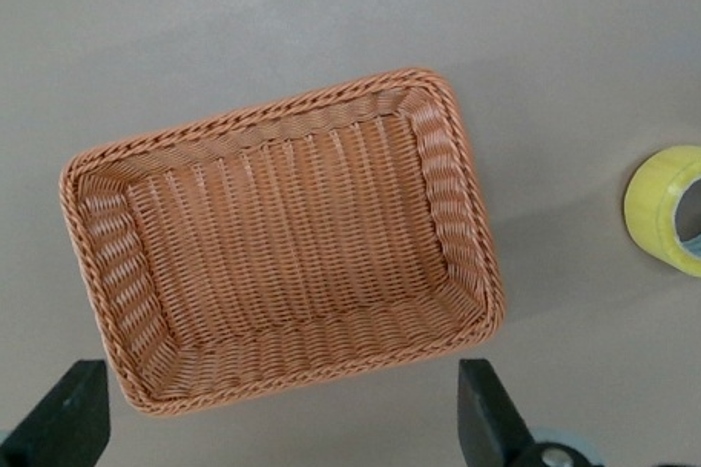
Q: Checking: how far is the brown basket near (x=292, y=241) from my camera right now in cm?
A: roughly 56.0cm
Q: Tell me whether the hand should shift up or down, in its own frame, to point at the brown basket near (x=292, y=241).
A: down
